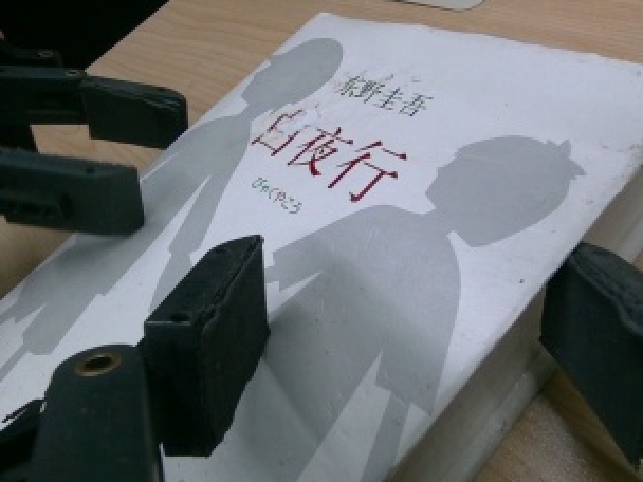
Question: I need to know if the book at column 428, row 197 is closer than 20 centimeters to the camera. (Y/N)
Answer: Y

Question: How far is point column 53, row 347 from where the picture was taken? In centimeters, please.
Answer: Looks like 13 centimeters.

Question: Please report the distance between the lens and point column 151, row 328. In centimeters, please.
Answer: I'd estimate 7 centimeters.

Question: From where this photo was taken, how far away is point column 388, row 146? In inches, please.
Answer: Estimated at 5 inches.

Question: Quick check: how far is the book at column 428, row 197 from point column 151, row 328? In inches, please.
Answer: I get 2 inches.

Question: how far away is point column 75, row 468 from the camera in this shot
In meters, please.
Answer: Roughly 0.05 meters from the viewpoint.

